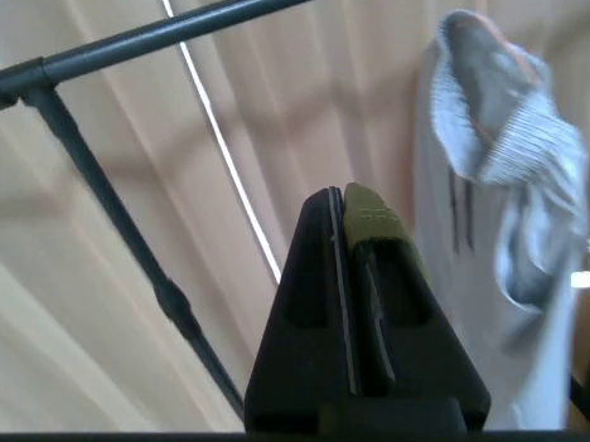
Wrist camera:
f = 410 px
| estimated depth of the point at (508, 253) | 40 centimeters |
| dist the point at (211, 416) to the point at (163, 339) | 36 centimeters |
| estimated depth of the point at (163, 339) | 90 centimeters |
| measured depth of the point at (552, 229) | 35 centimeters |
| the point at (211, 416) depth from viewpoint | 112 centimeters |
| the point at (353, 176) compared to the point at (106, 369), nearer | the point at (353, 176) |
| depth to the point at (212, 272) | 86 centimeters |
